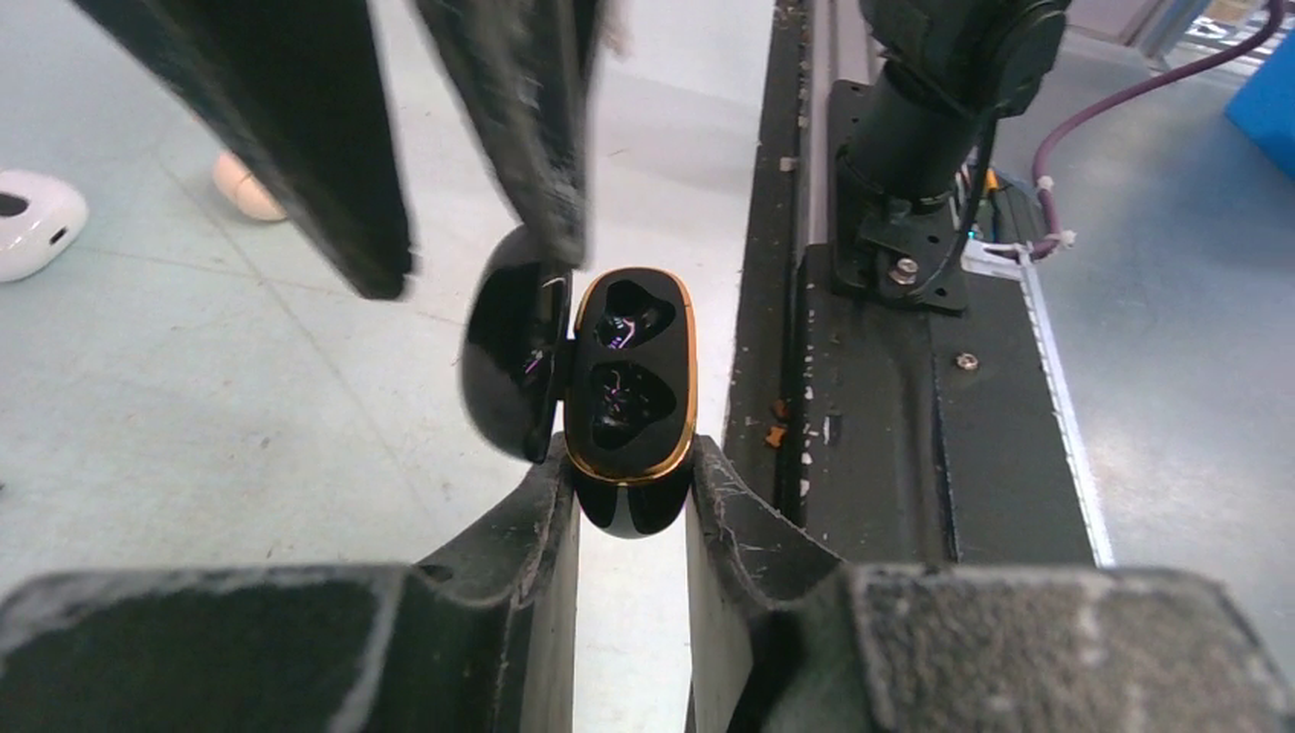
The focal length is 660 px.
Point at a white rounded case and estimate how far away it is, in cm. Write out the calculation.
Location: (29, 222)
Opposite edges: (45, 174), (45, 266)
Span in the image = 266 - 174 = 92 px
Physical span ≈ 3.9 cm
Distance = focal length · physical span / span in the image = 660 · 3.9 / 92 = 28.0 cm
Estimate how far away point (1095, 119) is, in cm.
48.3
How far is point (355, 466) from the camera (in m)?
0.24
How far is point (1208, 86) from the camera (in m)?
0.55
